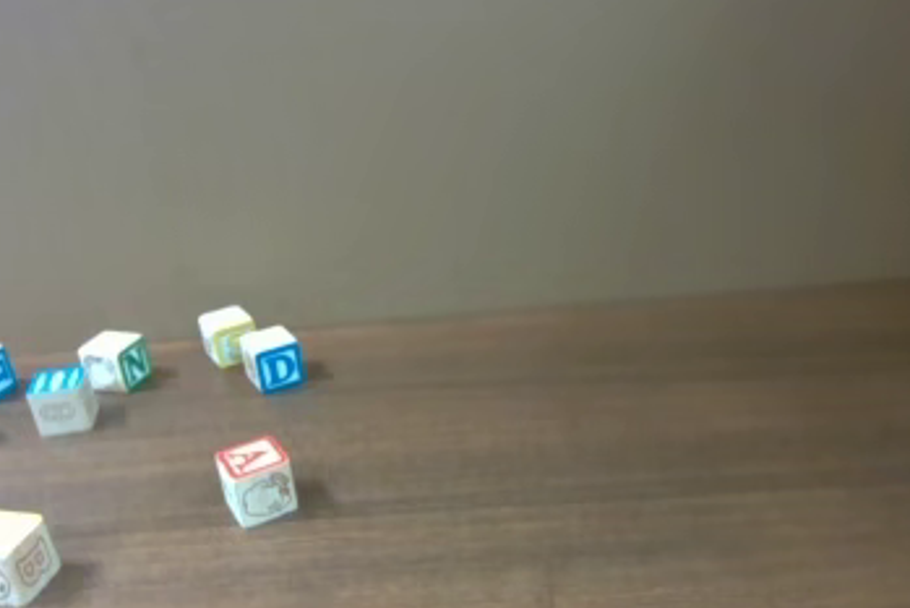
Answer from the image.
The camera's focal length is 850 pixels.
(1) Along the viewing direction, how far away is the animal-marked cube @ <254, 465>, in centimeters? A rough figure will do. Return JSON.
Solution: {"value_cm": 42}
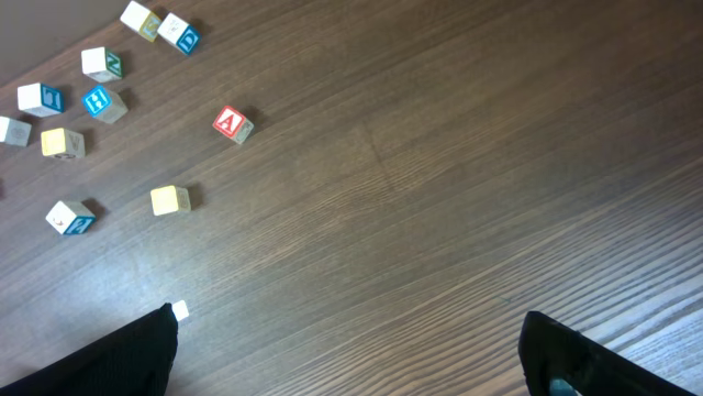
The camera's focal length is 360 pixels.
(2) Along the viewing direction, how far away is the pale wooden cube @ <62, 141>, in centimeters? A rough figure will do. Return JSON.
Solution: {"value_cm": 43}
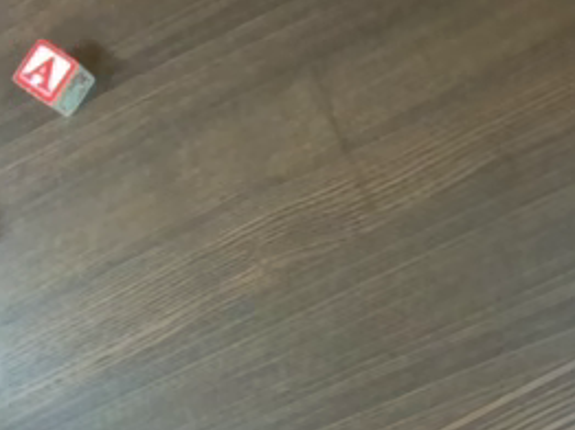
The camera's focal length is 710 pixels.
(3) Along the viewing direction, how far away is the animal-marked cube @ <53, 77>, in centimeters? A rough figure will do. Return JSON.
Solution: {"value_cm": 41}
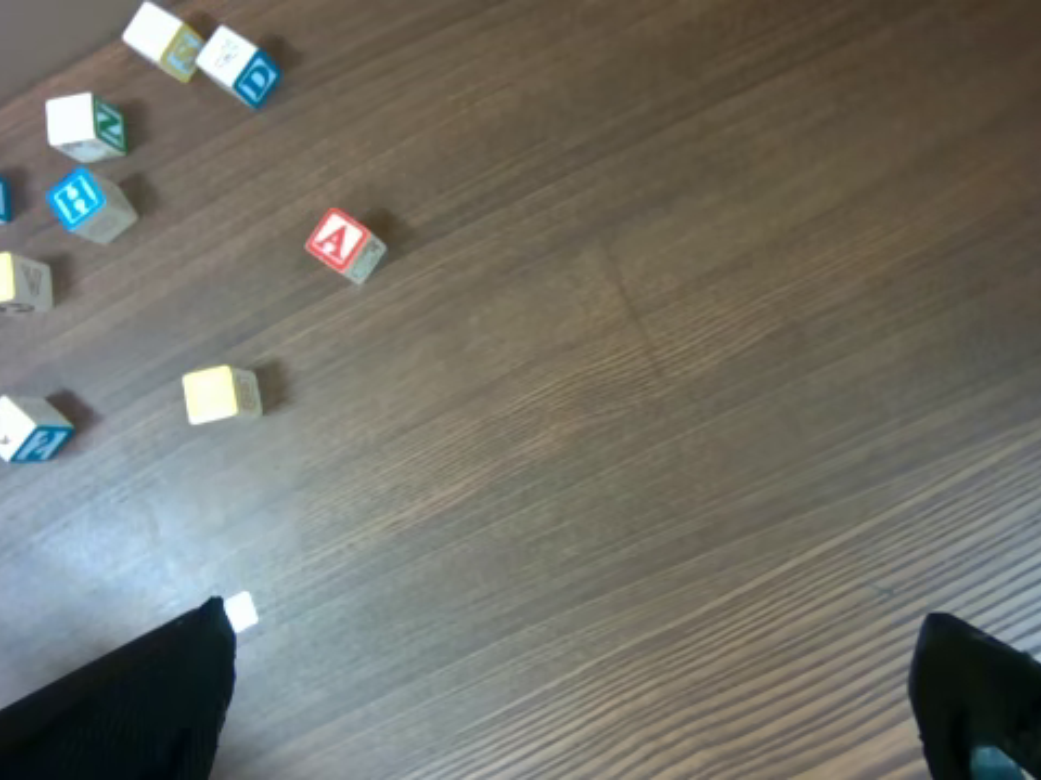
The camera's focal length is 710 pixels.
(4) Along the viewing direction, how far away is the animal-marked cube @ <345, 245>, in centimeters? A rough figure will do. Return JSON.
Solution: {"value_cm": 41}
